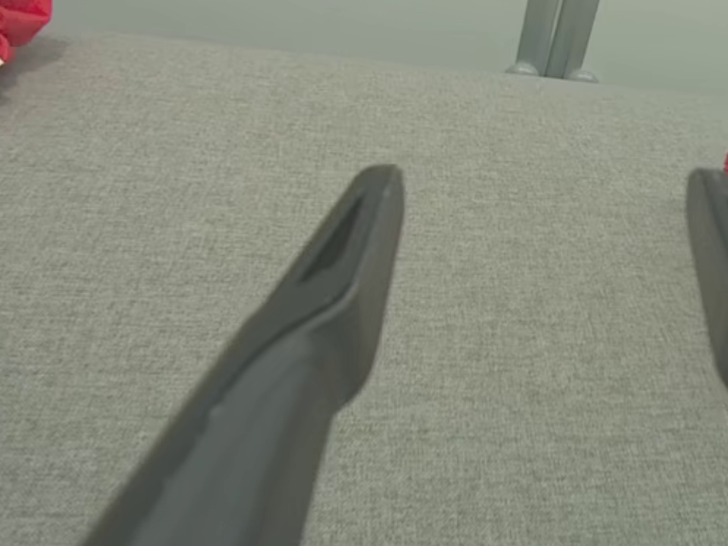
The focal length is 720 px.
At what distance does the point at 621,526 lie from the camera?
0.208 metres

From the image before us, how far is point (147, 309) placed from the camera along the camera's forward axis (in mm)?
261

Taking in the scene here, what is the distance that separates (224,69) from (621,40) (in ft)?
1.568

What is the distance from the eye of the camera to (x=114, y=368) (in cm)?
24.4

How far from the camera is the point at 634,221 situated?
308 millimetres

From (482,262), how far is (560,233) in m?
0.042

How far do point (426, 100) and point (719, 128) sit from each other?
177 millimetres

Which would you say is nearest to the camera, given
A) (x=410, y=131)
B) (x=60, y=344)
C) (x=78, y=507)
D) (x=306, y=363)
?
(x=306, y=363)

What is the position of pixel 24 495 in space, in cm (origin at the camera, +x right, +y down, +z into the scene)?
(-8.5, 5.6, 21.6)

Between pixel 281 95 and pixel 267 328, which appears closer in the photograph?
pixel 267 328

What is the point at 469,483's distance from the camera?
218 millimetres

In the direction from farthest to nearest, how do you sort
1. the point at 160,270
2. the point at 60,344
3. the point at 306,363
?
the point at 160,270 > the point at 60,344 > the point at 306,363

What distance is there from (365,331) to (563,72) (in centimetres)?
71.4

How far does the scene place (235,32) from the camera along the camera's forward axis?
0.727 m

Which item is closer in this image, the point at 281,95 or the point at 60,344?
the point at 60,344

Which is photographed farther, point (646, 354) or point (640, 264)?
point (640, 264)

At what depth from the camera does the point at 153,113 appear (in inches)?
13.92

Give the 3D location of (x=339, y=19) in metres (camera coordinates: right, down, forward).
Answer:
(-0.027, -0.254, 0.711)

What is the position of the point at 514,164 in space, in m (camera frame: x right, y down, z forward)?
(0.072, -0.052, 0.337)

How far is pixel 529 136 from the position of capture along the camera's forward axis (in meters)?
0.360

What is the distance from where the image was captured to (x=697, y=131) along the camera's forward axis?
38.4cm

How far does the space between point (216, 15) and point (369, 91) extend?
390 mm

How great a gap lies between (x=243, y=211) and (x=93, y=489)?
11.9cm
